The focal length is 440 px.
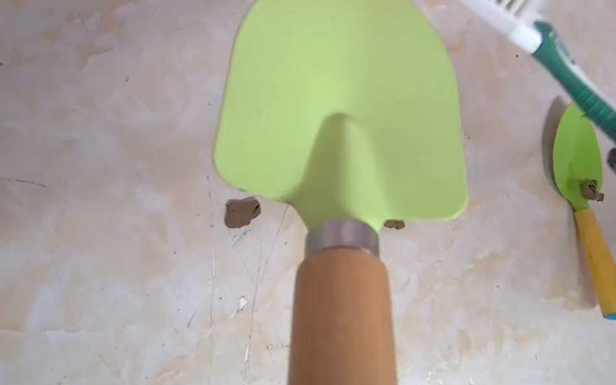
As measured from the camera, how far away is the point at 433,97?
0.140 meters

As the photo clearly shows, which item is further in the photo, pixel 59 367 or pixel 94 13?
pixel 94 13

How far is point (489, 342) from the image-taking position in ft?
1.234

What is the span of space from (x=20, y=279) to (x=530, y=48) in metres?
0.313

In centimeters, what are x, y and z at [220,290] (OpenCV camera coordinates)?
(-6.0, 6.5, 31.8)

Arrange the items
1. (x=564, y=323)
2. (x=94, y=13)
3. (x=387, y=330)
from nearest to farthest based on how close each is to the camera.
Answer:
(x=387, y=330), (x=94, y=13), (x=564, y=323)

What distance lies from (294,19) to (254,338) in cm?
23.1

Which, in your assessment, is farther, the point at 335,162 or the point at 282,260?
the point at 282,260

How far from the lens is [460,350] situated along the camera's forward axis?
0.365 meters

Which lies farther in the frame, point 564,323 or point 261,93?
point 564,323

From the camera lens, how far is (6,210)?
0.289 meters

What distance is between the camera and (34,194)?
0.969 ft

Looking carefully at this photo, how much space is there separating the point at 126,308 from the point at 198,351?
5.4cm

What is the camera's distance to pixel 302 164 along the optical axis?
0.128 meters

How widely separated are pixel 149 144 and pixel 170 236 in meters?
0.064

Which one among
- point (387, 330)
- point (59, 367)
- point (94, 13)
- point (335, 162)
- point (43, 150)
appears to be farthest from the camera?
point (94, 13)

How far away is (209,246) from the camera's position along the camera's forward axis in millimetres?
322

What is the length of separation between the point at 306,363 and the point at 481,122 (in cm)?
39.6

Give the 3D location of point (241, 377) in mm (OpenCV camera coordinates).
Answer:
(-44, 120, 309)

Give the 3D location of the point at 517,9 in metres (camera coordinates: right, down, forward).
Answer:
(0.097, -0.079, 0.194)

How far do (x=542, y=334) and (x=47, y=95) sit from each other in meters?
0.444

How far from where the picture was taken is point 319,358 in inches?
3.38

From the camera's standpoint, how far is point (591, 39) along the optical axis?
1.693ft
